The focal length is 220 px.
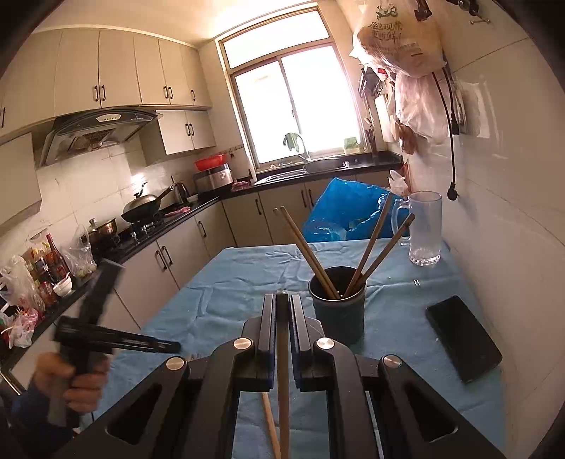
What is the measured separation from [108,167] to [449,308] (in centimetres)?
202.4

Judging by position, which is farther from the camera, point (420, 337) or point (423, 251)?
point (423, 251)

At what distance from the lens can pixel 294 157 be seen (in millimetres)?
2066

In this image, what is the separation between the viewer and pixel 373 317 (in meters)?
0.33

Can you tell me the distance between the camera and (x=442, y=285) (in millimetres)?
329

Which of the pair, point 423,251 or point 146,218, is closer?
point 423,251

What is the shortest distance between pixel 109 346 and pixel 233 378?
185mm

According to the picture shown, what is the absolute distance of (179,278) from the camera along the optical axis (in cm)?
130.4

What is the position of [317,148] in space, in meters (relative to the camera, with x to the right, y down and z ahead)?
(0.382, -0.940, 1.947)

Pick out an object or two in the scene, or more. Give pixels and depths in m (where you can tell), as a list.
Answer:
- blue plastic bag (346, 208): 0.827 m
- glass mug (426, 230)
- chopstick (283, 353)
- cup (337, 311): 0.265 m
- black phone (463, 339)

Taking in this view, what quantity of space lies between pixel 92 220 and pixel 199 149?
4.300 ft

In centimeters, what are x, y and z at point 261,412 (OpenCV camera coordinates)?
(-2.3, 22.3, 22.4)

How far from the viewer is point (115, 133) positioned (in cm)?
109.4

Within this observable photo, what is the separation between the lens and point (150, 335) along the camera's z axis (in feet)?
1.33

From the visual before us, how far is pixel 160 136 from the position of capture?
1.43 meters

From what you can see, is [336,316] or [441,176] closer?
[336,316]

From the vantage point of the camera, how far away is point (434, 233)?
37.1 cm

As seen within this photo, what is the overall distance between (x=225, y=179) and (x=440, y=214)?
165.3 cm
